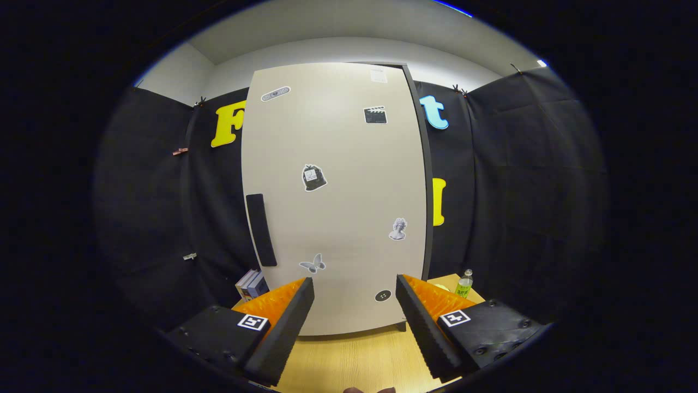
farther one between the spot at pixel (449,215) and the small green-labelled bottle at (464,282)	The spot at pixel (449,215)
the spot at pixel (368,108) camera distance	0.319 metres
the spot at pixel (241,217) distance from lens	0.768 metres
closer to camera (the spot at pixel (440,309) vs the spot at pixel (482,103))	The spot at pixel (440,309)
